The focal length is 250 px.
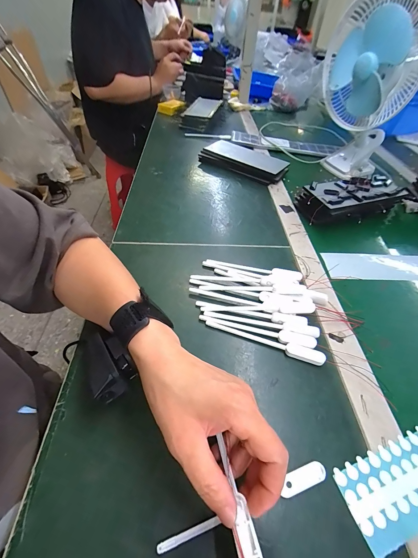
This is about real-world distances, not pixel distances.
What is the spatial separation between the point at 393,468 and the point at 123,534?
238mm

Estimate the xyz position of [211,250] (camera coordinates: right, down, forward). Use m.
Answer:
(0.005, -0.045, 0.407)

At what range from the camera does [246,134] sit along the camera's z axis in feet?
2.398

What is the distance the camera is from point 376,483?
0.210 m

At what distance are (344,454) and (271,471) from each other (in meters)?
0.109

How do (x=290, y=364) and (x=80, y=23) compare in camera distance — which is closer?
(x=290, y=364)

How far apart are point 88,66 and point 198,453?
1.365 m

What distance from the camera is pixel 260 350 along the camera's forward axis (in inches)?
11.66

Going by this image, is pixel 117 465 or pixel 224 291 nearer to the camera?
pixel 117 465

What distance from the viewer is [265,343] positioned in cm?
30.0

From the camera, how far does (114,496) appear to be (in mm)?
203

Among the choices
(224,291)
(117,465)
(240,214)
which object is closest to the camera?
(117,465)

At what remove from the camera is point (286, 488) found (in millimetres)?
207

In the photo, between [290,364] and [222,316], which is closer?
[290,364]

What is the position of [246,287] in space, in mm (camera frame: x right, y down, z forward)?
(53, 13, 347)

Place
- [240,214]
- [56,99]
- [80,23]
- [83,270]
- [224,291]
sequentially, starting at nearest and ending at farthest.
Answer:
[83,270]
[224,291]
[240,214]
[80,23]
[56,99]

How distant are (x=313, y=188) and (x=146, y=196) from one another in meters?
0.324

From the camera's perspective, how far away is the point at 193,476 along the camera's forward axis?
165 millimetres

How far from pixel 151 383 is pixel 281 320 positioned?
0.185m

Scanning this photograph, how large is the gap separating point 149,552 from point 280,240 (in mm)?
411

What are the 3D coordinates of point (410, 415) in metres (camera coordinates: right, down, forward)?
(0.213, 0.145, 0.250)

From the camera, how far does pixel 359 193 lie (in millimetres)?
463

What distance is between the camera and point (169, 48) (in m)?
1.257
